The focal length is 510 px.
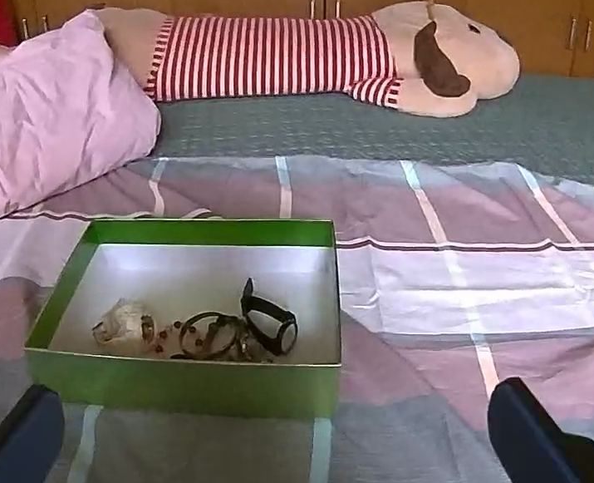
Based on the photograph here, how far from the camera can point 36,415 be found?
9.1cm

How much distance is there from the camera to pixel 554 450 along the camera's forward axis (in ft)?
0.262

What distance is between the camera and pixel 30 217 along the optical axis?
68.2 cm

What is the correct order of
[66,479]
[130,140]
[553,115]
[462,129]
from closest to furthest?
[66,479] → [130,140] → [462,129] → [553,115]

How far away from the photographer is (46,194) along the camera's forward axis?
2.296 ft

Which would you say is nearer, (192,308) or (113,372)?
(113,372)

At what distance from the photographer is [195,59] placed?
3.330 ft

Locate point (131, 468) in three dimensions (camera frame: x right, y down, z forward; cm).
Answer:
(-13.6, 18.9, 37.9)

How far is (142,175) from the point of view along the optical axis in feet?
2.547

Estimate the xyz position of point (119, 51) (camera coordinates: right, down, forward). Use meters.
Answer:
(-0.369, -0.398, 0.971)

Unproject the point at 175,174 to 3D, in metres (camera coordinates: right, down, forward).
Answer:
(-0.188, -0.104, 0.777)

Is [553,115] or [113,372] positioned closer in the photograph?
[113,372]

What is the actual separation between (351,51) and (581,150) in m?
0.521

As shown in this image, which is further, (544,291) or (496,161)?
(496,161)

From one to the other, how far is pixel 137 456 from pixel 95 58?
0.652 m

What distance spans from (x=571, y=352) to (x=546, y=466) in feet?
1.547

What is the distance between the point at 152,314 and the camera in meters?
0.526

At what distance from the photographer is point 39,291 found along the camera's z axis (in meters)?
0.553

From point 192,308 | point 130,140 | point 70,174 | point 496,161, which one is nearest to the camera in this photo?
point 192,308

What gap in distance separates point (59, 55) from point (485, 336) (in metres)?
0.769

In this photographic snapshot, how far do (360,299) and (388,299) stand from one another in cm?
3.1

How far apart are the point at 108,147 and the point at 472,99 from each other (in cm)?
71.0

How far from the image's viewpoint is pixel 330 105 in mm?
1029
